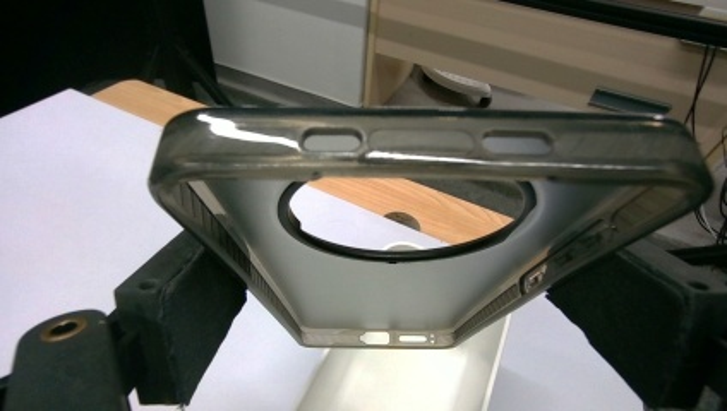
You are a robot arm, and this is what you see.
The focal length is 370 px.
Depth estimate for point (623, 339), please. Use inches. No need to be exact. 3
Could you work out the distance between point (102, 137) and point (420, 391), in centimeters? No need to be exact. 50
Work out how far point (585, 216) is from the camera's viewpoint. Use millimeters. 62
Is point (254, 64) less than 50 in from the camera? Nope.
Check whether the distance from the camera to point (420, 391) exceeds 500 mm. Nope.
